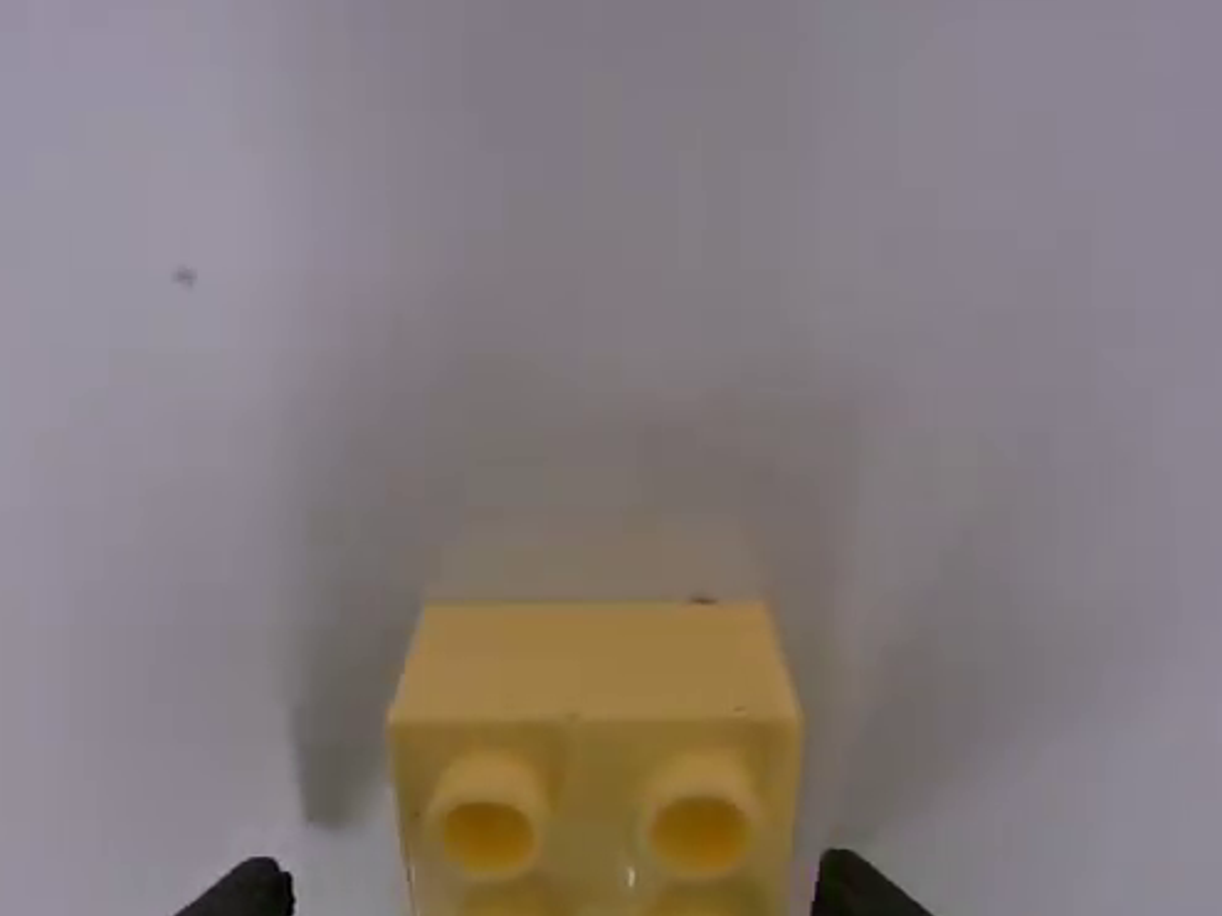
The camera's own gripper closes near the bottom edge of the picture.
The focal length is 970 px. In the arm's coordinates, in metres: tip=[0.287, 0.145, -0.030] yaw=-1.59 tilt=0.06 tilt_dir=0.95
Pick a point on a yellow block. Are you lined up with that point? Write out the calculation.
Yellow block: at (593, 820)
Spot straight below the gripper: (553, 911)
Offset right in the image: about 0.005 m
Offset up in the image: about 0.021 m
Image right, in the arm's axes = (cos(yaw), sin(yaw)) = (cos(-1.59), sin(-1.59)) = (-0.019, -1.000)
Image up, in the arm's axes = (-sin(yaw), cos(yaw)) = (1.000, -0.019)
Move = offset right * image right + offset up * image up = 0.005 * (-0.019, -1.000) + 0.021 * (1.000, -0.019) = (0.021, -0.005) m
Goal = tip + move = (0.287, 0.145) + (0.021, -0.005) = (0.308, 0.140) m
Length of the move = sqrt(0.021^2 + (-0.005)^2) = 0.022 m
Lined up (within 0.02 m)? 0.022 >= 0.02, so no
